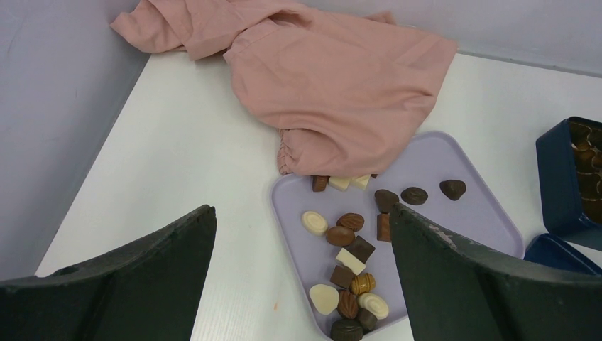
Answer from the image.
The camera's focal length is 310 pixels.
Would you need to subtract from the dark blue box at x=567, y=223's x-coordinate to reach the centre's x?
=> yes
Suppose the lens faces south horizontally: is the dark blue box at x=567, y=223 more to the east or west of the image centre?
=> west
